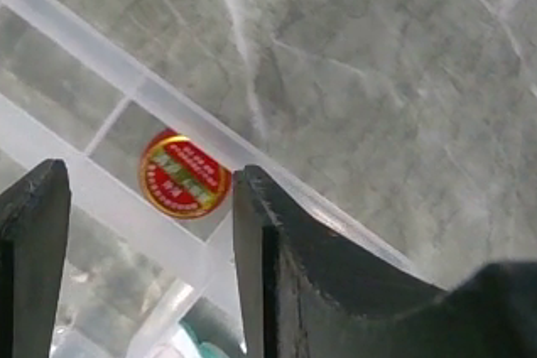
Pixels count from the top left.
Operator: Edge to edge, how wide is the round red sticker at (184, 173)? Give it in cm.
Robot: 2.7
